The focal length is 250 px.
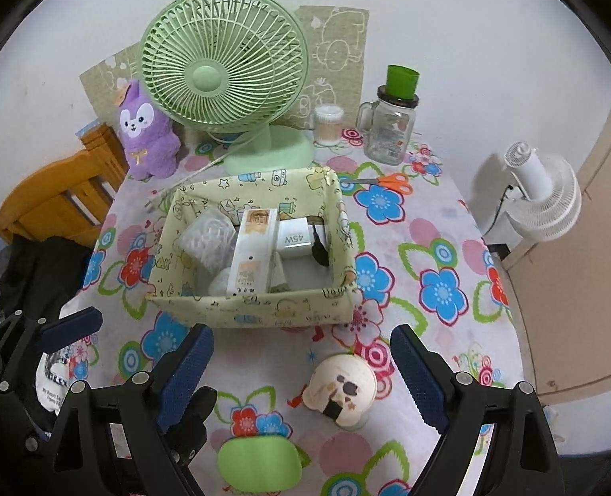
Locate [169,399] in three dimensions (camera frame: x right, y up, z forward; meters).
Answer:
(-0.046, -0.050, 0.061)

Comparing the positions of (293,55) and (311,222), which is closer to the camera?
(293,55)

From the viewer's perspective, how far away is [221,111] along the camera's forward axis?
0.831 feet

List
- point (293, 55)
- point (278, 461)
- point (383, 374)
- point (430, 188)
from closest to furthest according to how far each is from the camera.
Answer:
point (278, 461)
point (293, 55)
point (383, 374)
point (430, 188)

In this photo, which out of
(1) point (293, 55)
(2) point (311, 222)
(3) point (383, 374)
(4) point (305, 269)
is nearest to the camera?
(1) point (293, 55)

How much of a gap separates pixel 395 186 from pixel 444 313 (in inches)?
8.98

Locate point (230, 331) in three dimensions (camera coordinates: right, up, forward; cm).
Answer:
(-9.0, -10.0, 27.2)

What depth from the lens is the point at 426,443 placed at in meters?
0.19

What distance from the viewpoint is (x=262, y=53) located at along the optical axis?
7.45 inches

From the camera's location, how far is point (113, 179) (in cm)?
46.2

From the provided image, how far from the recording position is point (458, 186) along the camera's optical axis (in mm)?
684

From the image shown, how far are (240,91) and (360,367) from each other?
0.34 metres

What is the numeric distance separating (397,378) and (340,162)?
365mm

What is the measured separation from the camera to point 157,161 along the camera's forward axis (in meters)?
0.40

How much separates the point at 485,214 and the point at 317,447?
1.03 metres

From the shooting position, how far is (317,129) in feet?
1.45

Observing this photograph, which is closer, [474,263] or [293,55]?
[293,55]

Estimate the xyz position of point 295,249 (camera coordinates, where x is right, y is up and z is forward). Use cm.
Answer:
(-1.2, -0.2, 29.7)

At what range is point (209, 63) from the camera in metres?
0.19

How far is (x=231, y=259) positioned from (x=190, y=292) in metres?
0.07

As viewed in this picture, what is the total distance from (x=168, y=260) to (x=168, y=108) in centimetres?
21.6

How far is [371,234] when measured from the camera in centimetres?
34.4

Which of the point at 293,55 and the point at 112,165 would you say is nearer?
the point at 293,55
